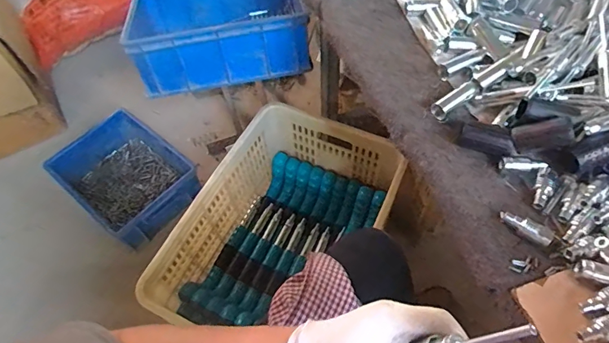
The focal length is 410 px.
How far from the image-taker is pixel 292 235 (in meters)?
1.040

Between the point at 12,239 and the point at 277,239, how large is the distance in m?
0.771

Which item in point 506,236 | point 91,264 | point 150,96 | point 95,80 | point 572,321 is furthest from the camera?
point 95,80

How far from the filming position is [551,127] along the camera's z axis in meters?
0.476

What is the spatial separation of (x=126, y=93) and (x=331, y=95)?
698mm

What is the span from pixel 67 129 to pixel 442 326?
1343 mm

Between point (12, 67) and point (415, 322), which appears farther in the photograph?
point (12, 67)

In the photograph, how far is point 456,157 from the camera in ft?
1.731

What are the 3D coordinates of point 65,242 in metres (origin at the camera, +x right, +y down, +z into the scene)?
(-0.688, 0.205, 1.190)

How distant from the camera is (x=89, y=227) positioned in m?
1.186

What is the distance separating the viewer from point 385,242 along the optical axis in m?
0.626

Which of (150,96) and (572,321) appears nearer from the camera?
(572,321)

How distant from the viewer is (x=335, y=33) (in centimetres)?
67.5

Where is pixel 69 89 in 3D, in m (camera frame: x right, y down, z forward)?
(-0.832, -0.289, 1.466)

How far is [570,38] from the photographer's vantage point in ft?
1.763

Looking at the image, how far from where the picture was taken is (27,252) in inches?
46.17

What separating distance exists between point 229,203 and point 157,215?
22.4 centimetres

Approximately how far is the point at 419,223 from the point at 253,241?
43.1 cm

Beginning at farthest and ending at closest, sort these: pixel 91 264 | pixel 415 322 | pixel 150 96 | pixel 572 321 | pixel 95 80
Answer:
1. pixel 95 80
2. pixel 91 264
3. pixel 150 96
4. pixel 572 321
5. pixel 415 322

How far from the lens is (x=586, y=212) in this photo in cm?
46.0

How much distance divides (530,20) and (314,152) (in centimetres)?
57.1

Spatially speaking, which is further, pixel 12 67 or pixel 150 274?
pixel 12 67

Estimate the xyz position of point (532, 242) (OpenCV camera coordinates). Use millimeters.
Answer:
(252, 79, 459)
